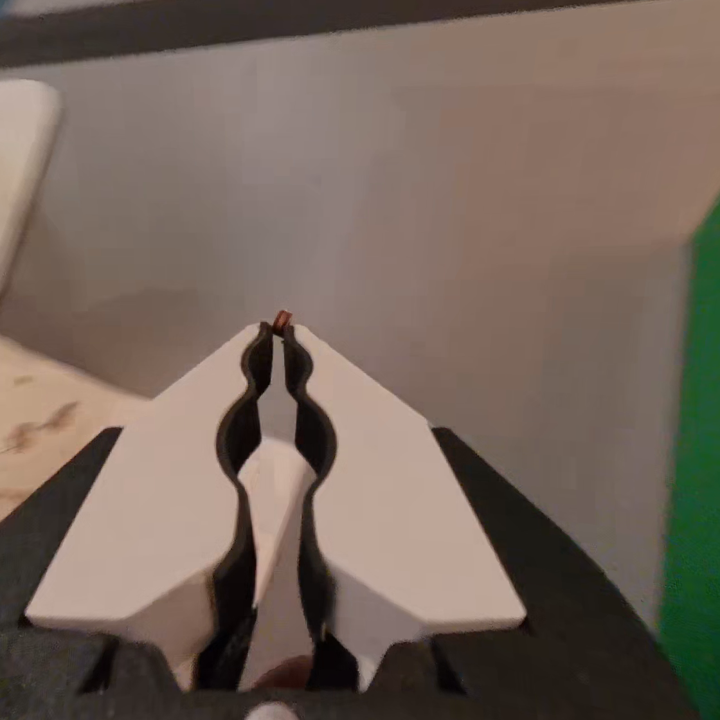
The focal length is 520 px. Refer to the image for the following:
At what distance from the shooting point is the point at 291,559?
0.187 m

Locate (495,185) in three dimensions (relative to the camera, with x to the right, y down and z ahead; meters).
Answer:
(0.055, -0.074, 0.236)

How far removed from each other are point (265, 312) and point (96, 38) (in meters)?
0.225

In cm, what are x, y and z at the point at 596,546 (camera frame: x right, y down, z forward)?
(7.5, 6.2, 18.2)

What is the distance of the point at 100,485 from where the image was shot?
2.98 inches

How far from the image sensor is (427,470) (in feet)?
0.290

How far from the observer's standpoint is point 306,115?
10.29 inches

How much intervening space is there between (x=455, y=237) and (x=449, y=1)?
0.136 m

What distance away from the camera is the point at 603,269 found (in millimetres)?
218

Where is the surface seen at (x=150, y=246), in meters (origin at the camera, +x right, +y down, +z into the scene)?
(-0.105, -0.055, 0.243)

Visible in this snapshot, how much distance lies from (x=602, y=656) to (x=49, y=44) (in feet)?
1.320

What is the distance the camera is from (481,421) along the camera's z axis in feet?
0.657

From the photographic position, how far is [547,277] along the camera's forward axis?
0.218m

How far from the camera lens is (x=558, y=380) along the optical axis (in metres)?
0.203

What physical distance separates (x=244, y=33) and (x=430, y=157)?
138mm

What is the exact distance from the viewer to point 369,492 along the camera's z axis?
8.2cm
